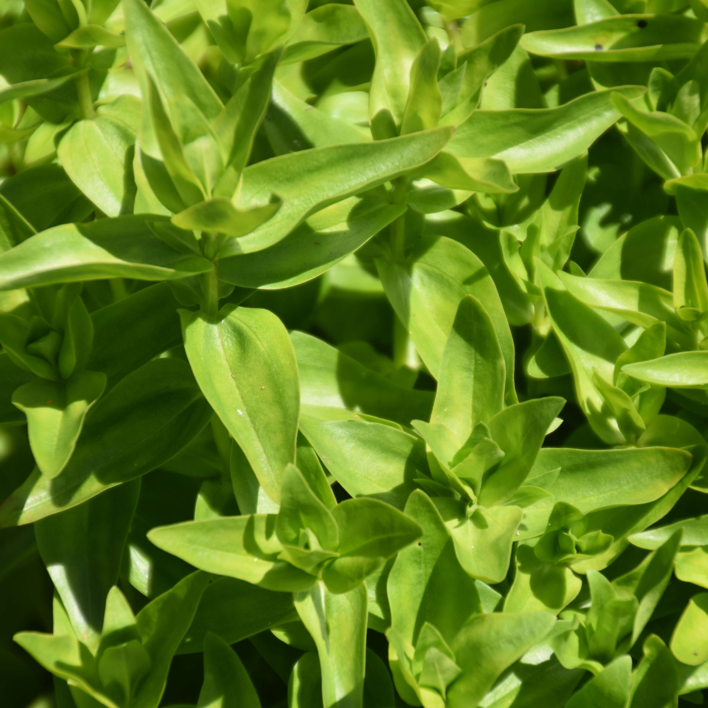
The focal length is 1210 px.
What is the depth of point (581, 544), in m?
0.22
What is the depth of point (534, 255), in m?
0.24
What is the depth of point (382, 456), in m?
0.23
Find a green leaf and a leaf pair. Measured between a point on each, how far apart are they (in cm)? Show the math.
Green leaf: pixel (3, 378), depth ≈ 23.0 cm
Leaf pair: pixel (295, 538), depth ≈ 21.3 cm
Gap in the image plane ≈ 6.2 cm
Depth gap = 23.0 - 21.3 = 1.7 cm
Total distance = √(gap in the image plane² + depth gap²) = √(6.2² + 1.7²) = 6.4 cm
